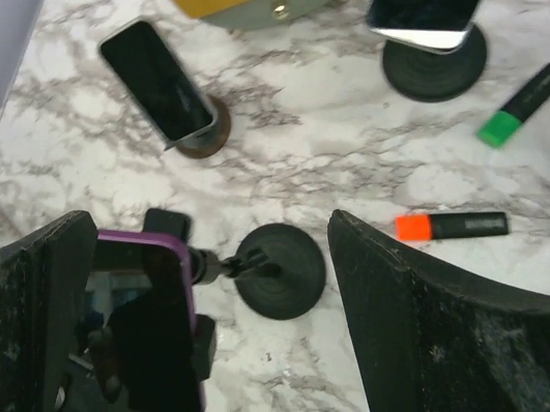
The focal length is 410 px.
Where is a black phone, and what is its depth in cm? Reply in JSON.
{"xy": [140, 57], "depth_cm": 44.5}
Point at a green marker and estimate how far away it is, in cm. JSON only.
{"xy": [530, 96], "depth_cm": 41.6}
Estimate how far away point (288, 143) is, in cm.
52.1
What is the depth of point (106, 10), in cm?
69.8
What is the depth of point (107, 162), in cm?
62.5
